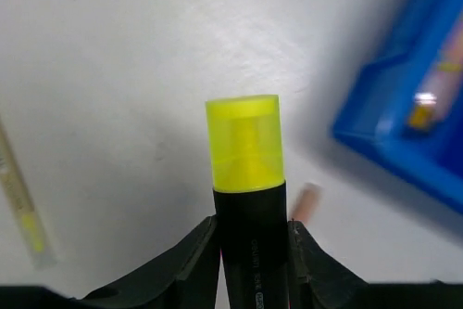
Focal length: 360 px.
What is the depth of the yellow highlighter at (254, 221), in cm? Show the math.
Physical size ≈ 2.5 cm
Endpoints: (217, 225), (285, 219)
Size in the image = sqrt((285 - 217)^2 + (225 - 219)^2) = 68 px
Depth = focal length * physical size / size in the image = 360 * 2.5 / 68 = 13.2 cm
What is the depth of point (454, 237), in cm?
29.6
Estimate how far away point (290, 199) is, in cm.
26.3
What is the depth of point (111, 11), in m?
0.218
